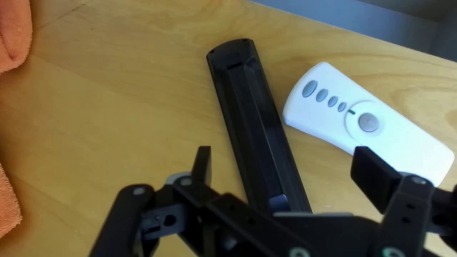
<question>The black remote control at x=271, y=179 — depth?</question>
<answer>21.2cm</answer>
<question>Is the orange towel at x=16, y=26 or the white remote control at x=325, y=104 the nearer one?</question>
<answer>The white remote control</answer>
